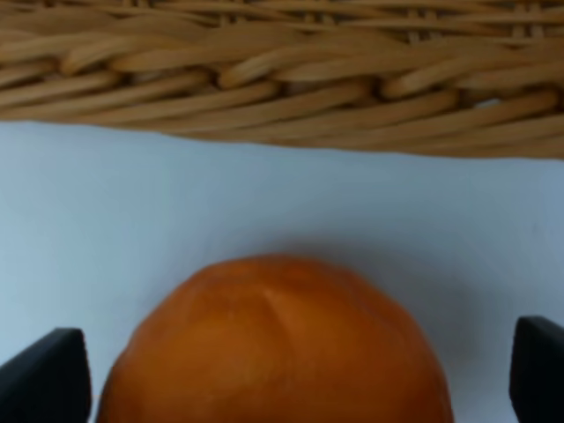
Checking the spot at (324,392) against the spot at (275,16), the one with less depth is the spot at (324,392).
Depth-wise, of the spot at (469,406) and the spot at (360,380), the nearer is the spot at (360,380).
Out of the spot at (537,87) and the spot at (396,269), closest to the camera is the spot at (537,87).
The camera sees the spot at (105,217) at a depth of 0.153 m.
Straight-line distance, the spot at (324,392) to the spot at (275,16): 0.090 m.
